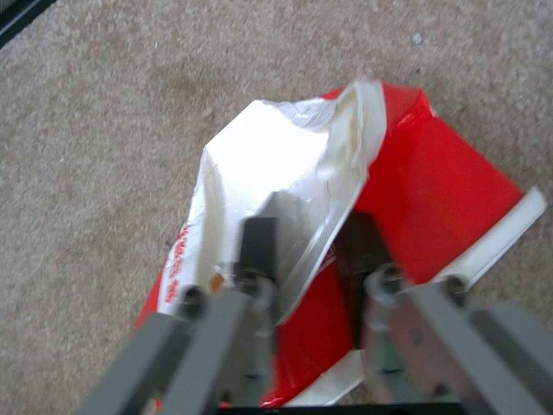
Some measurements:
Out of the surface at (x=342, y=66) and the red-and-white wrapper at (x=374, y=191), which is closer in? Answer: That would be the red-and-white wrapper at (x=374, y=191).
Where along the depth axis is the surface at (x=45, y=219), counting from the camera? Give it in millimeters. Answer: Around 178 millimeters.
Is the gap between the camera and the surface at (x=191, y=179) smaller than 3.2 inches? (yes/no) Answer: No.
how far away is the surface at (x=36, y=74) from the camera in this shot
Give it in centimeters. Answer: Looks like 21.4 centimeters.
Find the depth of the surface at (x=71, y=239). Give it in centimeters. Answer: 16.9 centimeters from the camera.
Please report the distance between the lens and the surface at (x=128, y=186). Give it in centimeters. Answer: 16.9 centimeters or so.
